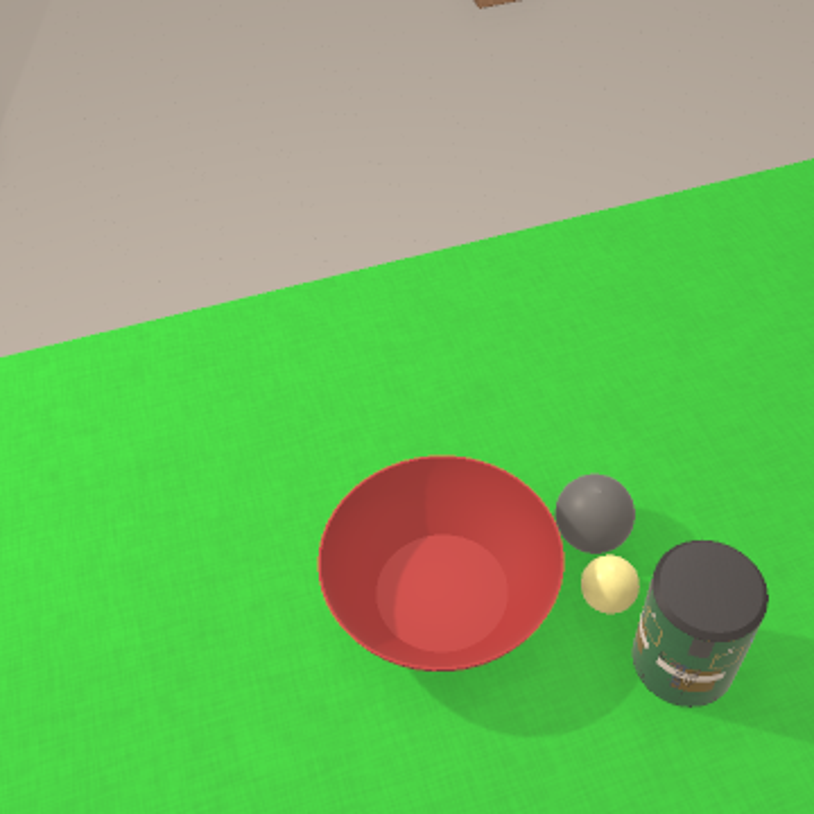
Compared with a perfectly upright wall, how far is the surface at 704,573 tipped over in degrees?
90°
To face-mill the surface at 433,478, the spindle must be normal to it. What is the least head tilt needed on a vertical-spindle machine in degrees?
61°
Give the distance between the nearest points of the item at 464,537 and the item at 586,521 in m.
0.019 meters
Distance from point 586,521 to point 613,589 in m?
0.054 meters
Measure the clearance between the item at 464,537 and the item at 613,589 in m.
0.028 meters
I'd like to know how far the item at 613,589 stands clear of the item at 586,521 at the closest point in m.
0.006 meters
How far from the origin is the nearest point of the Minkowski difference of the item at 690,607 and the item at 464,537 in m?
0.058 meters
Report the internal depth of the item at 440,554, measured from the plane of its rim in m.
0.053 meters
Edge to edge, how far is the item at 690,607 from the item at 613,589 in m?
0.013 meters
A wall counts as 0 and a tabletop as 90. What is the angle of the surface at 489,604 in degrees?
90°
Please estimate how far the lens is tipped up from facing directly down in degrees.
39°
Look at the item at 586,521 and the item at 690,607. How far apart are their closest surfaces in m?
0.054 meters
